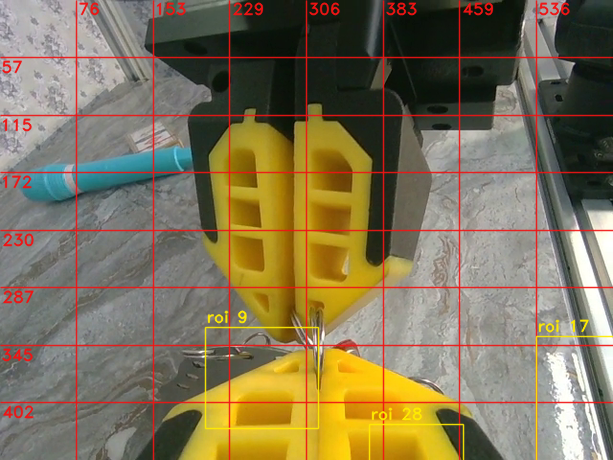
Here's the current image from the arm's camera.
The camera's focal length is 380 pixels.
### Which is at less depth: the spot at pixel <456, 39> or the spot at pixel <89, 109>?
The spot at pixel <456, 39>.

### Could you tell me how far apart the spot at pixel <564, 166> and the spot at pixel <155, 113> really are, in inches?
22.6 inches.

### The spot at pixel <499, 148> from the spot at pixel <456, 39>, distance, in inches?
13.2 inches.

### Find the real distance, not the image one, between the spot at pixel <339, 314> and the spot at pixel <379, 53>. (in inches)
2.5 inches.

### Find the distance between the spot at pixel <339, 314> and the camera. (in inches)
3.8 inches.

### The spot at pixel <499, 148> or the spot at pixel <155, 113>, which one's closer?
The spot at pixel <499, 148>.

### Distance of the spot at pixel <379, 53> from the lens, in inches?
3.2 inches.

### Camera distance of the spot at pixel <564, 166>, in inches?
13.5 inches.

